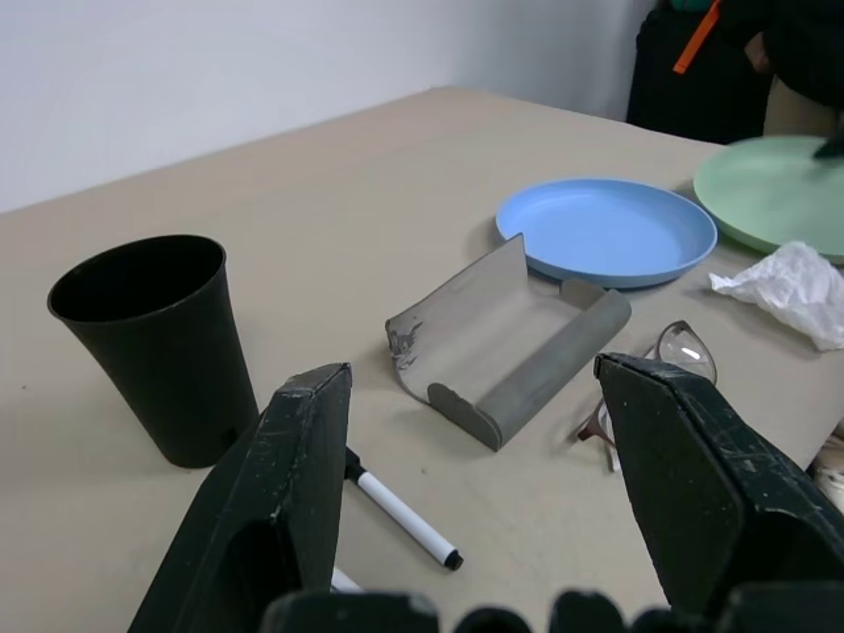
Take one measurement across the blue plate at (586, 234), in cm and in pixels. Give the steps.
Real size ≈ 17.7 cm
Endpoints: (500, 234), (716, 234)
Size in the image = 716 − 500 = 216 px
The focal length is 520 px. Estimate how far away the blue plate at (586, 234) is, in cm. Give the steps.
Depth = focal length × real size / size in the image = 520 × 17.7 / 216 = 42.6 cm
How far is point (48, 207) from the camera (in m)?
0.560
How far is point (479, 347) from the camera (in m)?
0.351
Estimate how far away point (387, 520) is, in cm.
25.7
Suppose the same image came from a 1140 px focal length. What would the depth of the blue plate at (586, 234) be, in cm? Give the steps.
Depth = focal length × real size / size in the image = 1140 × 17.7 / 216 = 93.4 cm
